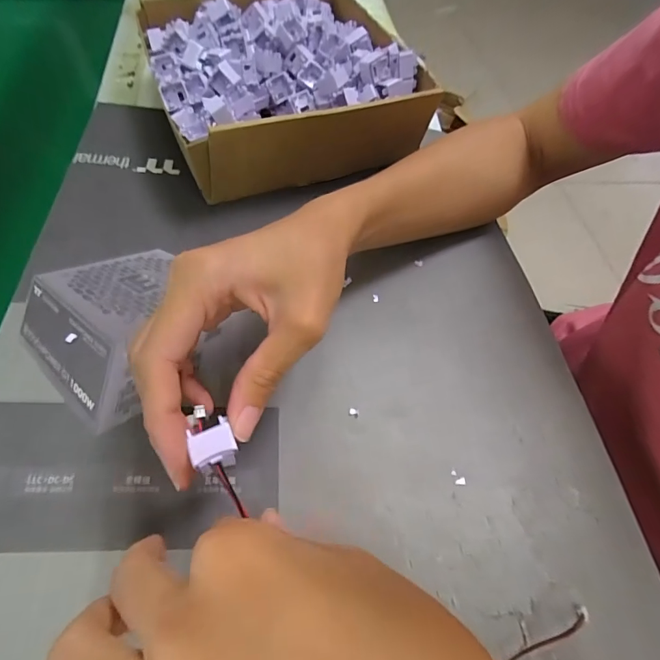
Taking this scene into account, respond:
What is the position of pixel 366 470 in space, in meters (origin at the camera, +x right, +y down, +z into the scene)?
(0.019, 0.077, 0.245)

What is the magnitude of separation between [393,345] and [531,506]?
4.47 inches

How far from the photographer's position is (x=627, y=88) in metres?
0.27

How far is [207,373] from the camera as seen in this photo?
26.1 cm

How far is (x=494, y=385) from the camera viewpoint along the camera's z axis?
28.7 cm

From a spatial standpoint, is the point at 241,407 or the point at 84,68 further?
the point at 84,68

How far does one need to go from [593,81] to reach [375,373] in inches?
9.76

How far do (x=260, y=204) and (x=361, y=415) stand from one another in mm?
185

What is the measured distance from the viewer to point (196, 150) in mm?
271

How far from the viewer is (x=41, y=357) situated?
238mm

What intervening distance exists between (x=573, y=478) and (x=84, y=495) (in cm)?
26.7

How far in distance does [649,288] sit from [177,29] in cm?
39.7

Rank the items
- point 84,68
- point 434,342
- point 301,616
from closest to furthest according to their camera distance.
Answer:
point 301,616 → point 434,342 → point 84,68

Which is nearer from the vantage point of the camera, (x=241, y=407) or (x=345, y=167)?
(x=241, y=407)

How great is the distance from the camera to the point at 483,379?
28.7 cm

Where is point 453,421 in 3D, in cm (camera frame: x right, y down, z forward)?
(7.3, 5.4, 26.9)

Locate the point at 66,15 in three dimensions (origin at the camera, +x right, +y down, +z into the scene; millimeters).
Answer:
(-353, -420, 500)

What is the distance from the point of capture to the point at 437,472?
0.25m

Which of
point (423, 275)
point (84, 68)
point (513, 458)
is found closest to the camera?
point (513, 458)

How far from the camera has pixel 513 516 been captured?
0.798ft

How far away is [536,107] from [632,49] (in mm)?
72

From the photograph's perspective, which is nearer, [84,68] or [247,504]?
[247,504]

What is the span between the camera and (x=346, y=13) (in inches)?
15.72
